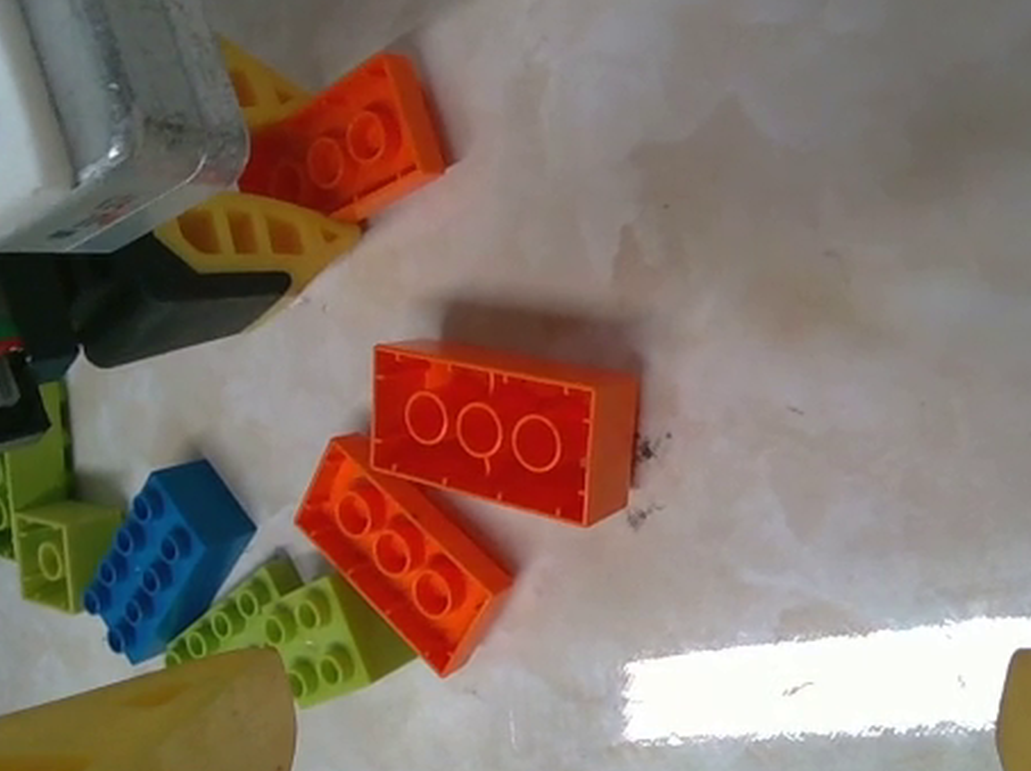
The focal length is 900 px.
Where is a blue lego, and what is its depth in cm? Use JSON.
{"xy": [187, 528], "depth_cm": 26.8}
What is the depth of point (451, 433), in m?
0.213
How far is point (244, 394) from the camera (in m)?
0.277
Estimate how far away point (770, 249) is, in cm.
19.1
